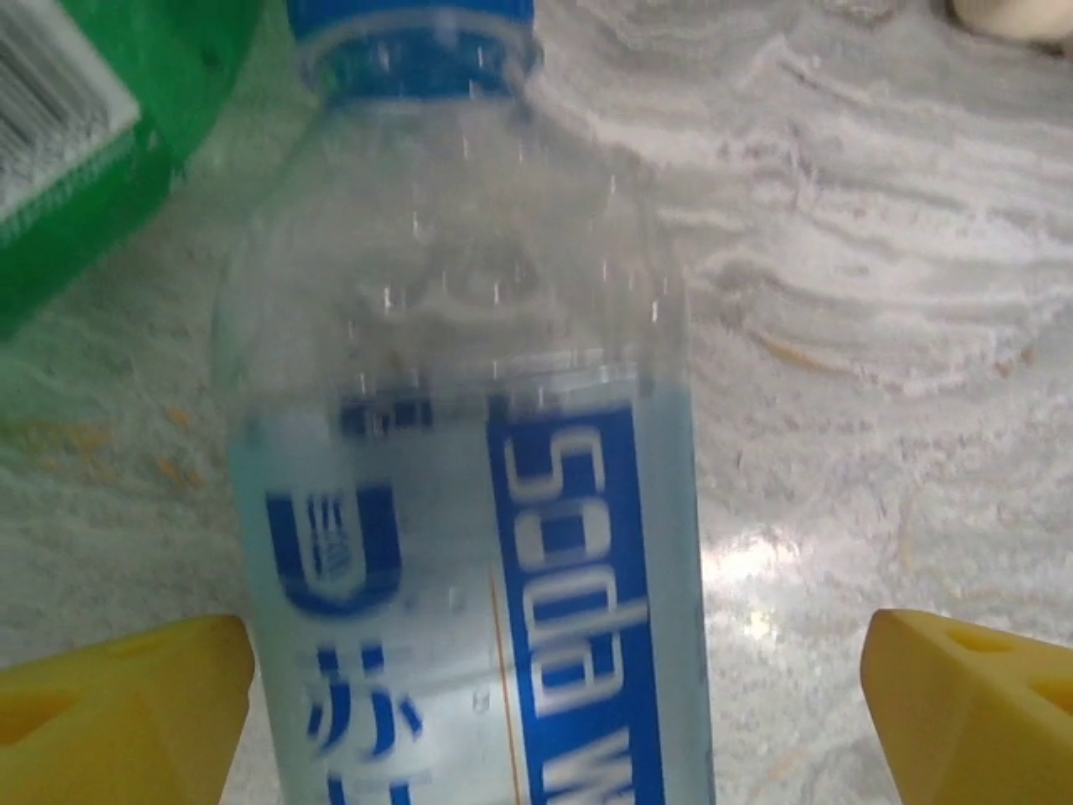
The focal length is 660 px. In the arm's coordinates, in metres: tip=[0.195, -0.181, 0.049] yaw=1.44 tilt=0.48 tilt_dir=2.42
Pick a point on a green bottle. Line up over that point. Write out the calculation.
Green bottle: at (113, 84)
Where the gripper would land: (553, 651)
Error right in the image ≈ -0.050 m
Error up in the image ≈ 0.071 m
Image right, in the arm's axes = (cos(yaw), sin(yaw)) = (cos(1.44), sin(1.44)) = (0.130, 0.991)
Image up, in the arm's axes = (-sin(yaw), cos(yaw)) = (-0.991, 0.130)
Move = error right × image right + error up × image up = -0.050 × (0.130, 0.991) + 0.071 × (-0.991, 0.130) = (-0.077, -0.040) m
Target = tip + move = (0.195, -0.181) + (-0.077, -0.040) = (0.118, -0.221) m
Distance to move = √((-0.077)² + (-0.040)²) = 0.087 m
Lined up already (within 0.02 m)? 0.087 ≥ 0.02, so no
